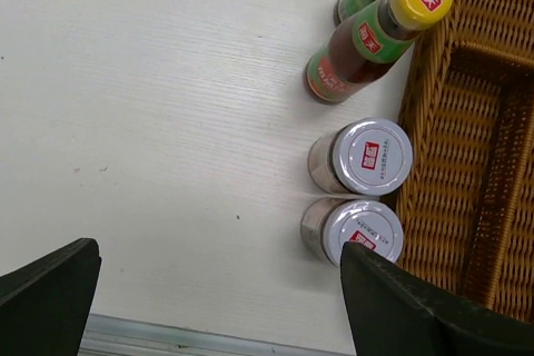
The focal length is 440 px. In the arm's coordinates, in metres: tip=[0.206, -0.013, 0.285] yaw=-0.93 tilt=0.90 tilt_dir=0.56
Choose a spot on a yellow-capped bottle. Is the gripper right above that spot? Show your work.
Yellow-capped bottle: at (371, 39)
Going straight down, the gripper lands at: (199, 221)
Offset right in the image ≈ 0.108 m
Offset up in the image ≈ 0.124 m
Image right, in the arm's axes = (cos(yaw), sin(yaw)) = (cos(-0.93), sin(-0.93)) = (0.598, -0.802)
Image up, in the arm's axes = (-sin(yaw), cos(yaw)) = (0.802, 0.598)
Move = offset right * image right + offset up * image up = 0.108 * (0.598, -0.802) + 0.124 * (0.802, 0.598) = (0.164, -0.012) m
Goal = tip + move = (0.206, -0.013) + (0.164, -0.012) = (0.370, -0.025) m
Distance to move = sqrt(0.164^2 + (-0.012)^2) = 0.164 m
Lined up (within 0.02 m)? 0.164 >= 0.02, so no
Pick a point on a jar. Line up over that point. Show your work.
Jar: at (364, 158)
Going straight down, the gripper lands at: (199, 221)
Offset right in the image ≈ 0.124 m
Offset up in the image ≈ 0.052 m
Image right, in the arm's axes = (cos(yaw), sin(yaw)) = (cos(-0.93), sin(-0.93)) = (0.598, -0.802)
Image up, in the arm's axes = (-sin(yaw), cos(yaw)) = (0.802, 0.598)
Move = offset right * image right + offset up * image up = 0.124 * (0.598, -0.802) + 0.052 * (0.802, 0.598) = (0.116, -0.068) m
Goal = tip + move = (0.206, -0.013) + (0.116, -0.068) = (0.322, -0.081) m
Distance to move = sqrt(0.116^2 + (-0.068)^2) = 0.134 m
Lined up before moving (within 0.02 m)? 0.134 >= 0.02, so no
